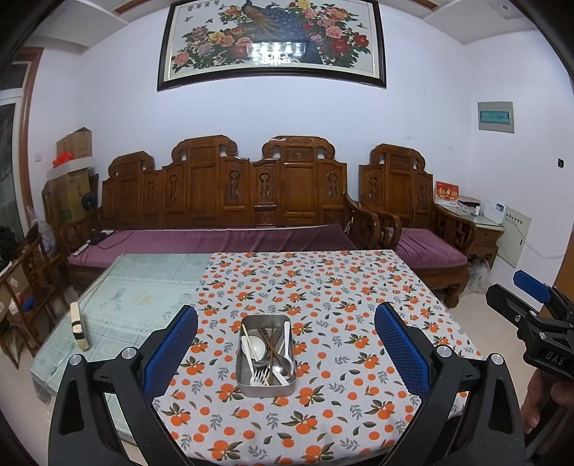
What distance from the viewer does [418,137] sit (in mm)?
1454

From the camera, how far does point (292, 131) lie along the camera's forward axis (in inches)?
57.14

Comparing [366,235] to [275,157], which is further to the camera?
[275,157]

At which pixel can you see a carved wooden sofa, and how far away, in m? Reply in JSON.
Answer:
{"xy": [230, 201], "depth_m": 1.537}

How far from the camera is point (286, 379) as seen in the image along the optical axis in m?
0.406

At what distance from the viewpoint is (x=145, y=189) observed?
4.868 feet

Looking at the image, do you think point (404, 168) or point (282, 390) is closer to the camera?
point (282, 390)

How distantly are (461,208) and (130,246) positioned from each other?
104.11 inches

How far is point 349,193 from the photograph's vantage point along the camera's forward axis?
1.634 metres

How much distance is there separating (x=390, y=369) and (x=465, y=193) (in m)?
2.032

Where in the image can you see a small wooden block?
(79, 326)

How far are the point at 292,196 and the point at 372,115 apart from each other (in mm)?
913

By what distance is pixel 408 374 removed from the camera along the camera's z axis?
2.78 inches

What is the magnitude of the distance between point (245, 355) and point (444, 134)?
2185mm

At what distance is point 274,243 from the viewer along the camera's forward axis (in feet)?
4.292

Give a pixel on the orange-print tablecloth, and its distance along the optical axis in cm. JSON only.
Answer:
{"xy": [341, 305], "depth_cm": 65.1}

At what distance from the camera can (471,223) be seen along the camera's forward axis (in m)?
1.083

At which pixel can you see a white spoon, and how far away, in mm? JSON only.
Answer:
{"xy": [257, 346], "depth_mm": 481}

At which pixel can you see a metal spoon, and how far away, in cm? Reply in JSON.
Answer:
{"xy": [278, 369], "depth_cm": 42.7}

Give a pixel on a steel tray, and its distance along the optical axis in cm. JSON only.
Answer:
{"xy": [244, 385], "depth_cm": 35.3}

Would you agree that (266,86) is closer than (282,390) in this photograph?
No

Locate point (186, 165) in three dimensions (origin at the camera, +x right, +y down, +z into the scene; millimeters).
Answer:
(-759, -592, 1469)

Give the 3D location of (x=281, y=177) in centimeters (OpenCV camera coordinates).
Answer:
(-3.4, -47.4, 152.2)
